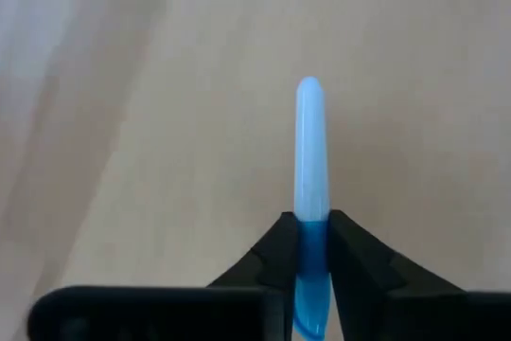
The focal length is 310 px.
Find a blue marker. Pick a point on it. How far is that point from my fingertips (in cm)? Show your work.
Where the fingertips would meet: at (302, 227), depth: about 11.0 cm
Blue marker: at (312, 205), depth: about 10.3 cm
Ahead = object depth - fingertip depth = 10.3 - 11.0 = -0.7 cm
Right of the fingertips: about 0.3 cm
Down from the fingertips: about -0.9 cm
Distance = sqrt(ahead^2 + right^2 + down^2) = sqrt((-0.7)^2 + 0.3^2 + (-0.9)^2) = 1.2 cm
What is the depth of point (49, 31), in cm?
16.0
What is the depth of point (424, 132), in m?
0.14
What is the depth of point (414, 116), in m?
0.14
